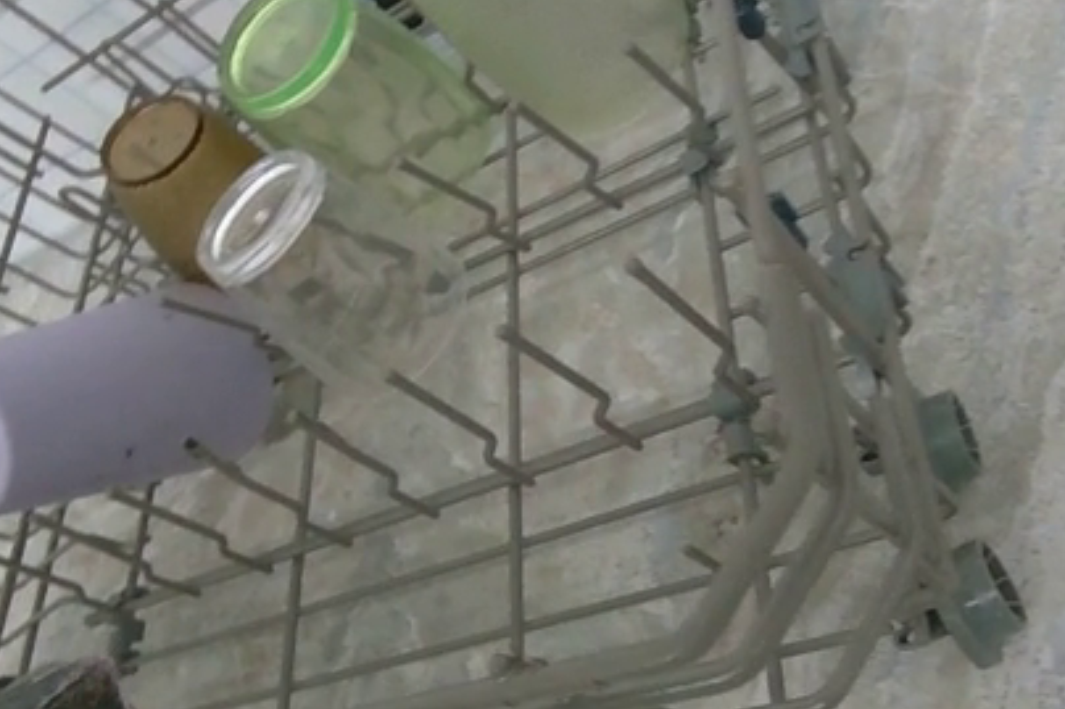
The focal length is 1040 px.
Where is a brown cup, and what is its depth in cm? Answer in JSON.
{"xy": [170, 151], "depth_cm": 43.6}
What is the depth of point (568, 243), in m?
0.43
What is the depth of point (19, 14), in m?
0.62
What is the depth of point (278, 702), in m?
0.42
